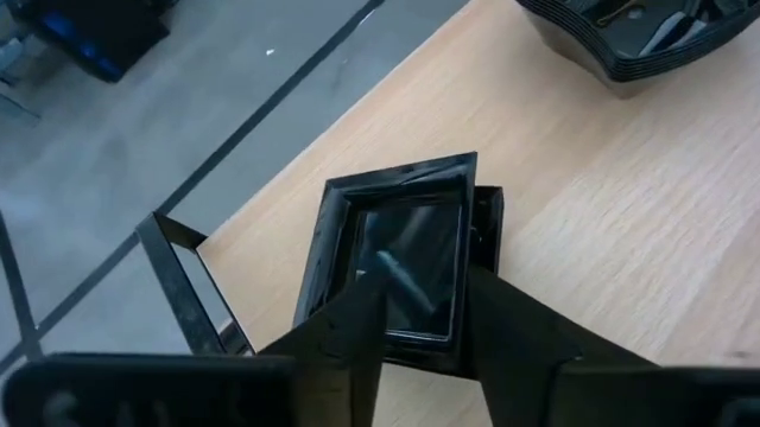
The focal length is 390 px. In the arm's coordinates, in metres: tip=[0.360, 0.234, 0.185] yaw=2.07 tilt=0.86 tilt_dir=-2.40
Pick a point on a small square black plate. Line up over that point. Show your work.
Small square black plate: at (404, 256)
Spot straight below the gripper: (419, 284)
Gap right in the image ≈ -0.004 m
Gap up in the image ≈ 0.009 m
Image right, in the arm's axes = (cos(yaw), sin(yaw)) = (cos(2.07), sin(2.07)) = (-0.479, 0.878)
Image up, in the arm's axes = (-sin(yaw), cos(yaw)) = (-0.878, -0.479)
Move = gap right × image right + gap up × image up = -0.004 × (-0.479, 0.878) + 0.009 × (-0.878, -0.479) = (-0.006, -0.008) m
Target = tip + move = (0.360, 0.234) + (-0.006, -0.008) = (0.354, 0.226) m
Distance to move = √((-0.006)² + (-0.008)²) = 0.010 m
Lined up before moving (within 0.02 m)? 0.010 < 0.02, so yes
